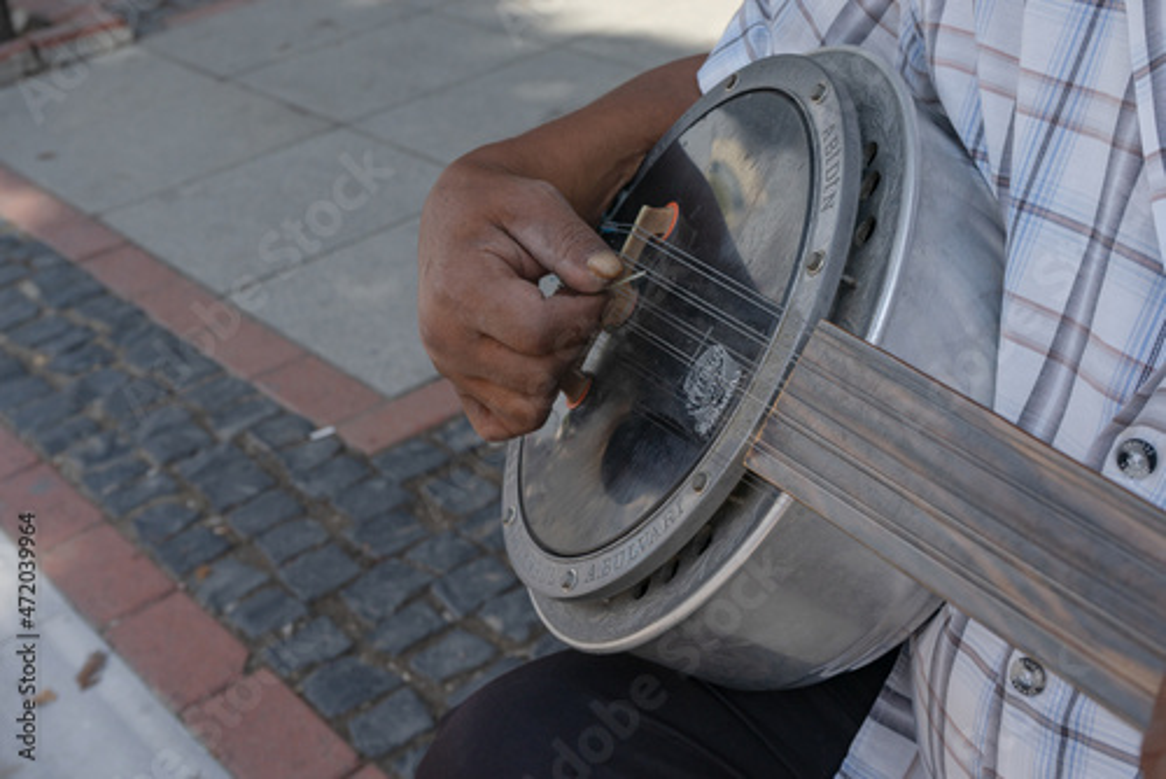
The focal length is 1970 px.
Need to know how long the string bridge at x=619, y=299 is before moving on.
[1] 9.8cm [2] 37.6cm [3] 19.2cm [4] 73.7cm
[1]
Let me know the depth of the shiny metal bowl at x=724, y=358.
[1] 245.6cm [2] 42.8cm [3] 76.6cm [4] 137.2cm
[3]
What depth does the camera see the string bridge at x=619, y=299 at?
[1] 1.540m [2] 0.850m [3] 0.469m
[2]
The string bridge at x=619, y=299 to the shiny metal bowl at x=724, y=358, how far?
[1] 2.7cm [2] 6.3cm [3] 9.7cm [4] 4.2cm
[3]
